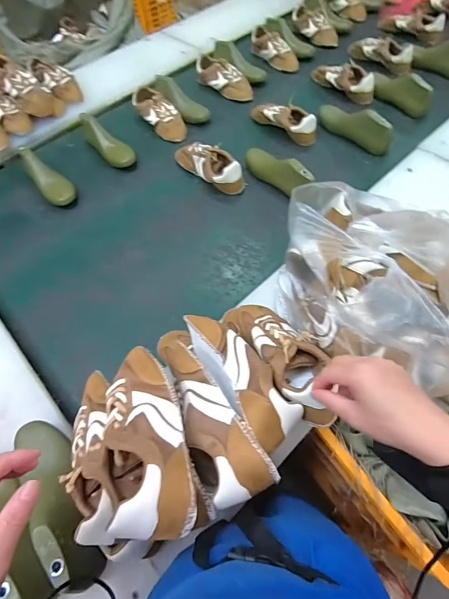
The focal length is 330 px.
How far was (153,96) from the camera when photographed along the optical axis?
1.017m

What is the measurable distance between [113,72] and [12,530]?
1.303 meters

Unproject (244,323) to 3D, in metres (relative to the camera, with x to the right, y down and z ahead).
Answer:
(0.032, 0.038, 0.517)

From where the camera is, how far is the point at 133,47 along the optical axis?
3.825ft

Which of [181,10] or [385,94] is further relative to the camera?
[181,10]

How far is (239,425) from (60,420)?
1.124 feet

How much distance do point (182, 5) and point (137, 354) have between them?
2.078 m

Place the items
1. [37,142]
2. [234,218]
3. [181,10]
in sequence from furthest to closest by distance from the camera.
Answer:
[181,10]
[37,142]
[234,218]

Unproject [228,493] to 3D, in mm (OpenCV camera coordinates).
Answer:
(4, 210, 354)

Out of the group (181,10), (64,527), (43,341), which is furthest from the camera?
(181,10)

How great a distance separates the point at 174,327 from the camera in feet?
2.237

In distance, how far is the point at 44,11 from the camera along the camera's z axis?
1.423 meters

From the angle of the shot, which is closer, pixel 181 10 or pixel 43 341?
pixel 43 341

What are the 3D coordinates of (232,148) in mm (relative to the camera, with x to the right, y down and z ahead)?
(23, -449, 966)

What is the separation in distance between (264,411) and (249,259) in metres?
0.426

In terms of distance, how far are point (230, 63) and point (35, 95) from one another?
2.043ft

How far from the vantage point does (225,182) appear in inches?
32.30

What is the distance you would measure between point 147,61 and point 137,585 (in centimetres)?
142.9

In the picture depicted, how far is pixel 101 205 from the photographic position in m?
0.882

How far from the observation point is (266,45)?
117.6 cm

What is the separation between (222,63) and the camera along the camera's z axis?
1.084 metres

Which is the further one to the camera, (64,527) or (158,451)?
(64,527)

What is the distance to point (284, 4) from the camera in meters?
1.388
